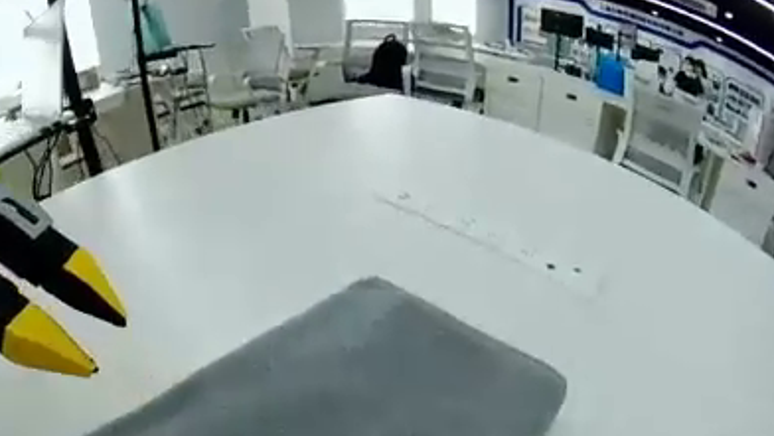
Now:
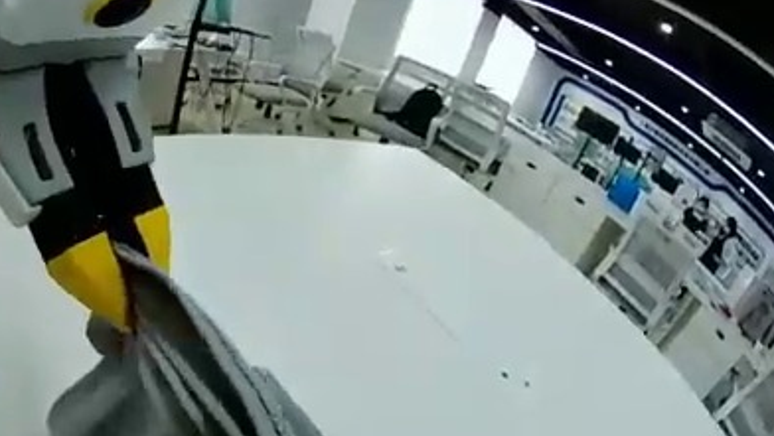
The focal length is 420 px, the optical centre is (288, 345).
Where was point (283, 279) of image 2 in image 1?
[287, 246]
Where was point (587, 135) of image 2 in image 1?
[555, 34]
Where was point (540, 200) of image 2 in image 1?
[534, 109]
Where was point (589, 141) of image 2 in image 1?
[560, 40]
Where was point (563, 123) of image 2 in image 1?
[529, 33]
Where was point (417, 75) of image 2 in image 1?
[374, 36]
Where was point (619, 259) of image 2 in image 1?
[630, 141]
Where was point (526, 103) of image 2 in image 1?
[487, 26]
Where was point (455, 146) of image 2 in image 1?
[434, 87]
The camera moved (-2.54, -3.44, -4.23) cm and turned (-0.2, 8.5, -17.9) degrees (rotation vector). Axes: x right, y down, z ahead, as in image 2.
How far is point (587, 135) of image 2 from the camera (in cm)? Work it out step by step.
In image 1: (555, 34)
Lens distortion: too large to triangulate
Depth by eye: about 396.7 cm
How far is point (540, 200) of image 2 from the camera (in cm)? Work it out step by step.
In image 1: (534, 109)
Lens distortion: too large to triangulate
Depth by eye: about 220.9 cm
